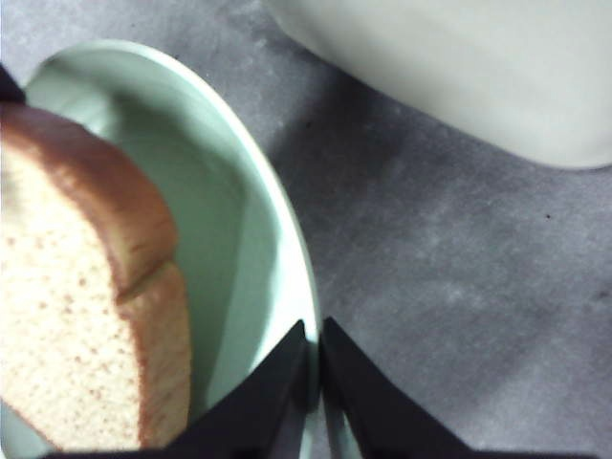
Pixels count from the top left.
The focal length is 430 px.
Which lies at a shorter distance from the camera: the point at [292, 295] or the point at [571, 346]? Pretty sure it's the point at [292, 295].
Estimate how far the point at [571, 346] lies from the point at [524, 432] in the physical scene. That's roughly 4.5 centimetres.
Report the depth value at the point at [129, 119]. It's 17.0 centimetres away.
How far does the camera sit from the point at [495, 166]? 23.5 centimetres, roughly.
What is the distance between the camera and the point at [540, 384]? About 20.2 centimetres.
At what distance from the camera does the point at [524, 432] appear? It's about 19.9 centimetres away.
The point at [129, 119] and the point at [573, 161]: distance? roughly 18.9 centimetres
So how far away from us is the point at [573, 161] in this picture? 19.2 centimetres from the camera.
